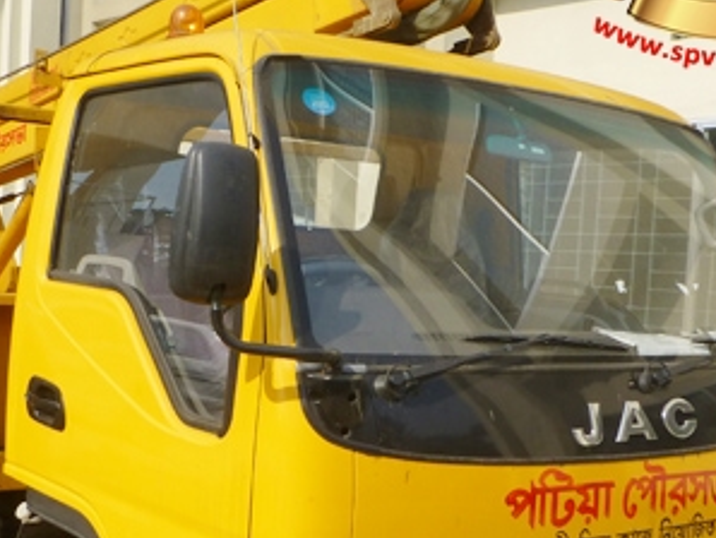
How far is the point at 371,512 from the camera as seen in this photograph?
2.47 m

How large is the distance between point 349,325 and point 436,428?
314 millimetres

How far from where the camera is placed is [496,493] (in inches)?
104

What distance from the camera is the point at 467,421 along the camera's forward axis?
2627 millimetres

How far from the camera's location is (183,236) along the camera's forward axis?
7.95 feet

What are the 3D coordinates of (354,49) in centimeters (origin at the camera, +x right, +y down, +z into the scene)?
(-1, -57, 311)

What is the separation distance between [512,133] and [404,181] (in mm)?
447

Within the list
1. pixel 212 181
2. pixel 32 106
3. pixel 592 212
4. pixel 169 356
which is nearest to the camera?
pixel 212 181

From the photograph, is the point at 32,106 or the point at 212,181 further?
the point at 32,106

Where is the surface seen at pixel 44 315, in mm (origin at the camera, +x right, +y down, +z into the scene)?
(-904, 132, 3294)

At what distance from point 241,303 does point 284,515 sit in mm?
483

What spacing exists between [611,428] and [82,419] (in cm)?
135

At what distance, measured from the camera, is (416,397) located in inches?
101

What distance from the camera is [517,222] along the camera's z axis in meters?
3.24

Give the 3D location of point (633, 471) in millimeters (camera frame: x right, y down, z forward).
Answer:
(655, 491, 2891)

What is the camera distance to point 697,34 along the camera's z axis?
22.7ft

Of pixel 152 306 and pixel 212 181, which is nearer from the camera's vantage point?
pixel 212 181

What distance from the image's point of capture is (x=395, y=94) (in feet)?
10.2

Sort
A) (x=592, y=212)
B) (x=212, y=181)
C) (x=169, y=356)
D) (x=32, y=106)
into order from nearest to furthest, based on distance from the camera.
(x=212, y=181), (x=169, y=356), (x=592, y=212), (x=32, y=106)

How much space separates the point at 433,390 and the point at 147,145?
3.95ft

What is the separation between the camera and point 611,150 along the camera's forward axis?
11.7 ft

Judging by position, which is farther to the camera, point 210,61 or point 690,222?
point 690,222

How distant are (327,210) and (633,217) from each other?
106 cm
